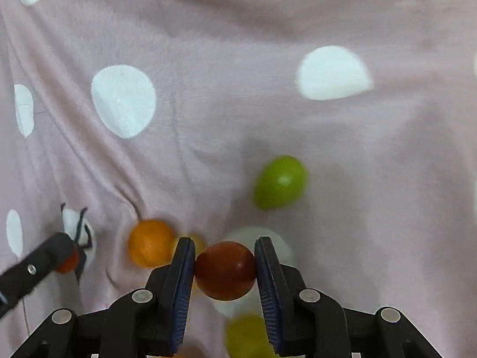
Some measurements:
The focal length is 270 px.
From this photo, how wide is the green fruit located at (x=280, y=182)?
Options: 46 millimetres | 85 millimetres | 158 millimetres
46 millimetres
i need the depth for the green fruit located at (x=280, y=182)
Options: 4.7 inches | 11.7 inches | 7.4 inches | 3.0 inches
7.4 inches
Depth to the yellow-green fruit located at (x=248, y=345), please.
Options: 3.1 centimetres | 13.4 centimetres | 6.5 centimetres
13.4 centimetres
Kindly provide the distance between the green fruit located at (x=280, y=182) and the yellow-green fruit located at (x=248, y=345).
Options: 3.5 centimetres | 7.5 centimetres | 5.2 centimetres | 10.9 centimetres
10.9 centimetres
